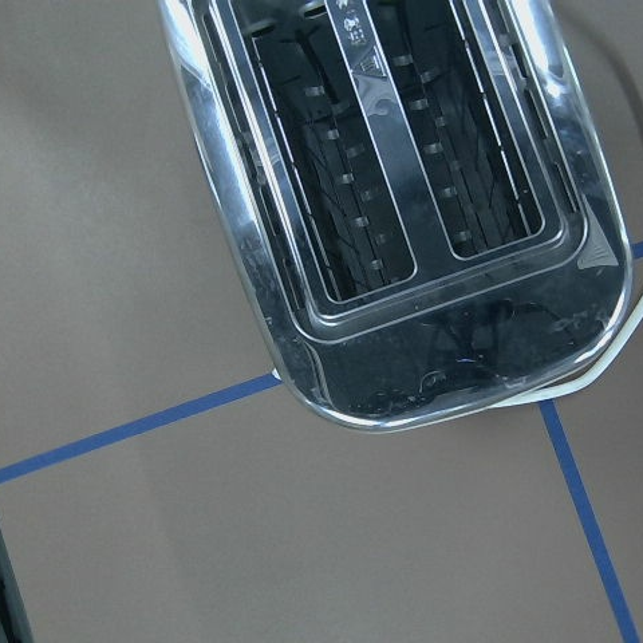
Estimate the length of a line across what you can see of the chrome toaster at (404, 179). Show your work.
Physical size ≈ 15.5 cm
Opposite edges: (226, 233), (591, 123)
Apparent size = √((591 − 226)² + (233 − 123)²) = 381 px
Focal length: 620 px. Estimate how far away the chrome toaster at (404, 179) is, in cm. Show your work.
Distance from the camera = focal length × physical size / apparent size = 620 × 15.5 / 381 = 25.2 cm
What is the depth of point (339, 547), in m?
0.432
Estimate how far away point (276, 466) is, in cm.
43.9
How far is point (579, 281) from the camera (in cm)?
24.2
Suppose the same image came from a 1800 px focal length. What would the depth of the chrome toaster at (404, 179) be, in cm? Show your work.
Distance from the camera = focal length × physical size / apparent size = 1800 × 15.5 / 381 = 73.2 cm
